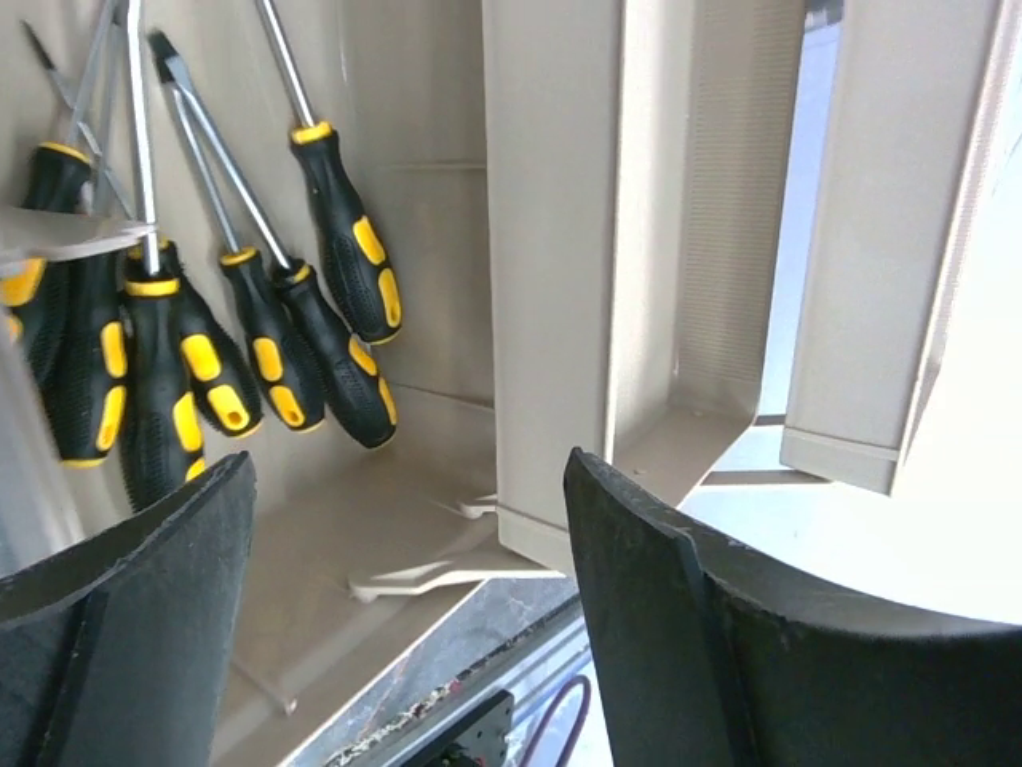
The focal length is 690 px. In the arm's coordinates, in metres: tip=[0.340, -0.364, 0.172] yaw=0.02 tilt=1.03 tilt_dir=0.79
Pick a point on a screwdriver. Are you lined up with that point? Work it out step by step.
Screwdriver: pixel (360, 275)
Going straight down, the gripper lands at: (113, 382)
Gap right in the image ≈ 0.117 m
Gap up in the image ≈ 0.029 m
Image right, in the arm's axes = (cos(yaw), sin(yaw)) = (cos(0.02), sin(0.02)) = (1.000, 0.020)
Image up, in the arm's axes = (-sin(yaw), cos(yaw)) = (-0.020, 1.000)
Move = gap right * image right + gap up * image up = 0.117 * (1.000, 0.020) + 0.029 * (-0.020, 1.000) = (0.116, 0.031) m
Target = tip + move = (0.340, -0.364) + (0.116, 0.031) = (0.456, -0.333) m
Length of the move = sqrt(0.116^2 + 0.031^2) = 0.120 m
Lined up (within 0.02 m)? 0.120 >= 0.02, so no
